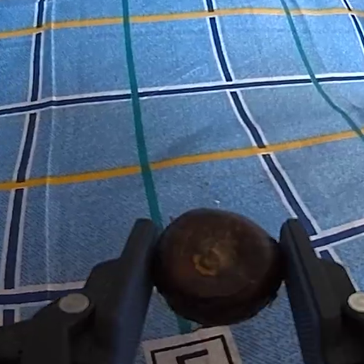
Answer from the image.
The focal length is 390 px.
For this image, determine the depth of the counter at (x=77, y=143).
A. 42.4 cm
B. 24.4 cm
B
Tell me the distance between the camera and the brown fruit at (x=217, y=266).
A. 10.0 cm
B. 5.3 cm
A
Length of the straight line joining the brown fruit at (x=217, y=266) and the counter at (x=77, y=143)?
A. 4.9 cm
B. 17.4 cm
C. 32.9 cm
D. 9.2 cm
B
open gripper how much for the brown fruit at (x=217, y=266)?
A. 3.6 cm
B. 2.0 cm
A
